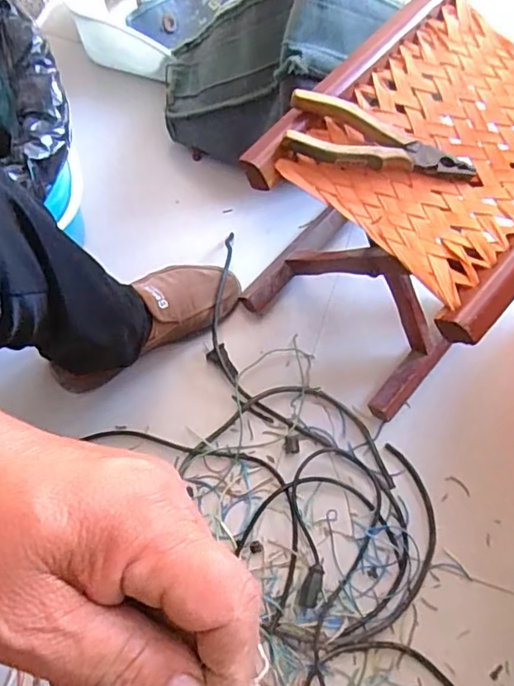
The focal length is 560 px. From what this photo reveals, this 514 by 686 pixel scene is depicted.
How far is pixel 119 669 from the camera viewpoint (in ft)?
0.54

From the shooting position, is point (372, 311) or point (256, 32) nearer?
point (256, 32)

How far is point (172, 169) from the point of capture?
832 millimetres

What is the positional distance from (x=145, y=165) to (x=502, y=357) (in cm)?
58.2

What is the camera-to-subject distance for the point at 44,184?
1.781ft

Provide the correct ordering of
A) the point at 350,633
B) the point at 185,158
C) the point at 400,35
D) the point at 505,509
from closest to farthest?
the point at 400,35 → the point at 350,633 → the point at 505,509 → the point at 185,158

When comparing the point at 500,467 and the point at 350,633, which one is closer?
the point at 350,633

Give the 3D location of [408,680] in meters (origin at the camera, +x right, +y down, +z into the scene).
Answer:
(0.165, 0.366, 0.601)

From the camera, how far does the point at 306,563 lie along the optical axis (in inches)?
25.22

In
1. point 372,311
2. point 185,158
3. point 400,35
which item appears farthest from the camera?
point 185,158

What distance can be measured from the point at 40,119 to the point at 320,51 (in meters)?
0.31

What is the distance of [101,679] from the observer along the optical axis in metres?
0.16

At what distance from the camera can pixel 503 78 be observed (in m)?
0.52

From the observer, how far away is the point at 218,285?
72.2cm

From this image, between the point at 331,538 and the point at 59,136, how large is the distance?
52.6 centimetres

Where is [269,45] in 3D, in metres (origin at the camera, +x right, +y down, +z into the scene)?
(0.015, -0.351, 0.665)

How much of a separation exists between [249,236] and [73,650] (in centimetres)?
70.1

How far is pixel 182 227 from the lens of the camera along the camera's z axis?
0.81 meters

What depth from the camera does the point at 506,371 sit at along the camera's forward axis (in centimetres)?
75.6

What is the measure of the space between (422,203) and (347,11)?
10.82 inches

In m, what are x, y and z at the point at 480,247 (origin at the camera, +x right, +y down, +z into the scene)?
(0.186, -0.079, 0.467)

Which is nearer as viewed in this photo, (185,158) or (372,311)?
(372,311)

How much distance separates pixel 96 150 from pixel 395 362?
54.6 centimetres
